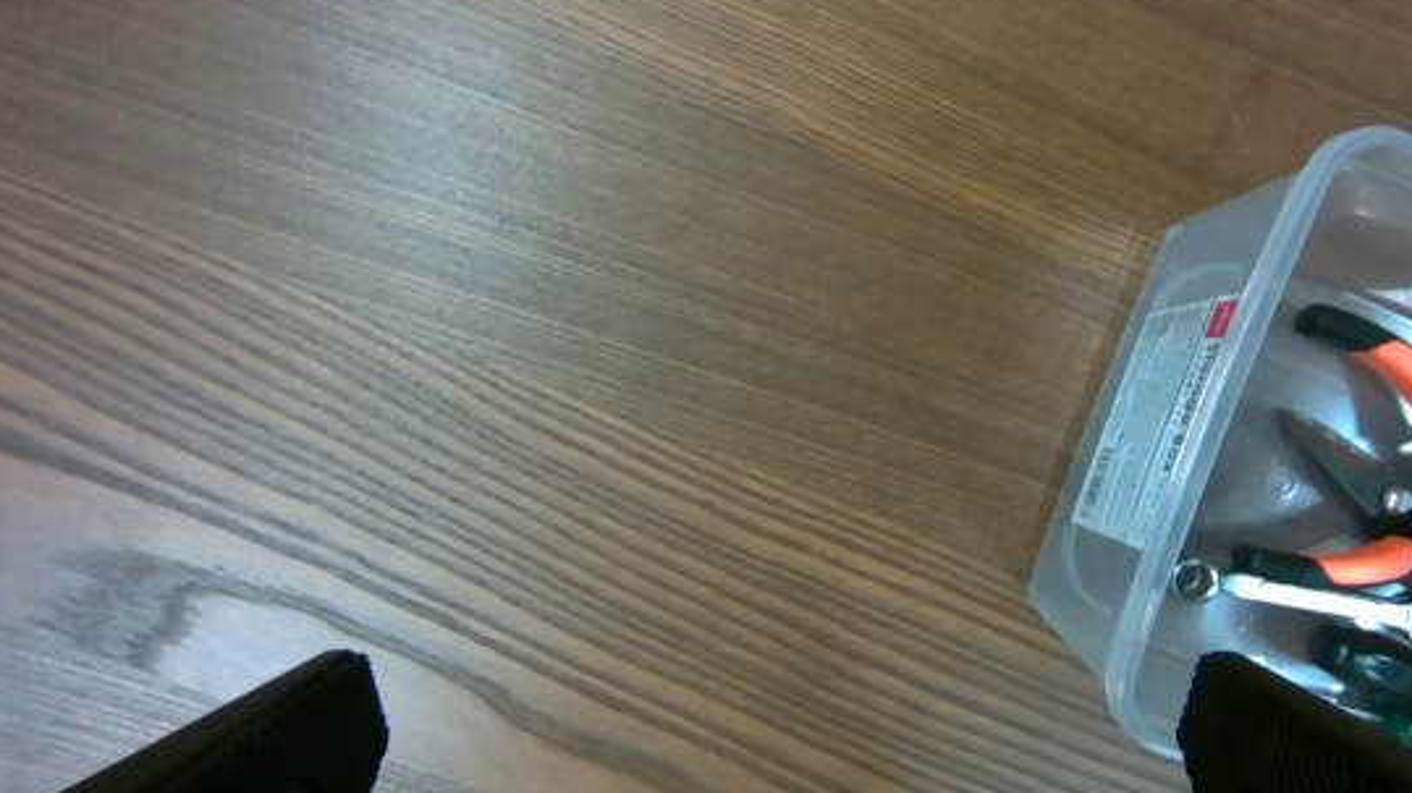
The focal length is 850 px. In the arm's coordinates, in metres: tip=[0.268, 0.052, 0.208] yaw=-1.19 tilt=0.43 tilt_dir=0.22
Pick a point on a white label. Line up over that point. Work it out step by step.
White label: at (1182, 336)
Going straight down, the gripper lands at: (742, 466)
Error right in the picture ~ 0.136 m
Error up in the picture ~ 0.048 m
Picture right, in the arm's axes = (cos(yaw), sin(yaw)) = (cos(-1.19), sin(-1.19)) = (0.372, -0.928)
Picture up, in the arm's axes = (-sin(yaw), cos(yaw)) = (0.928, 0.372)
Move = error right * picture right + error up * picture up = 0.136 * (0.372, -0.928) + 0.048 * (0.928, 0.372) = (0.095, -0.108) m
Target = tip + move = (0.268, 0.052) + (0.095, -0.108) = (0.363, -0.056) m
Length of the move = sqrt(0.095**2 + (-0.108)**2) = 0.144 m
Already lined up (within 0.02 m)? 0.144 >= 0.02, so no
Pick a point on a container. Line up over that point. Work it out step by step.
Container: at (1397, 234)
Going straight down, the gripper lands at: (742, 466)
Error right in the picture ~ 0.259 m
Error up in the picture ~ 0.092 m
Picture right, in the arm's axes = (cos(yaw), sin(yaw)) = (cos(-1.19), sin(-1.19)) = (0.372, -0.928)
Picture up, in the arm's axes = (-sin(yaw), cos(yaw)) = (0.928, 0.372)
Move = error right * picture right + error up * picture up = 0.259 * (0.372, -0.928) + 0.092 * (0.928, 0.372) = (0.182, -0.206) m
Target = tip + move = (0.268, 0.052) + (0.182, -0.206) = (0.450, -0.154) m
Length of the move = sqrt(0.182**2 + (-0.206)**2) = 0.275 m
Already lined up (within 0.02 m)? 0.275 >= 0.02, so no
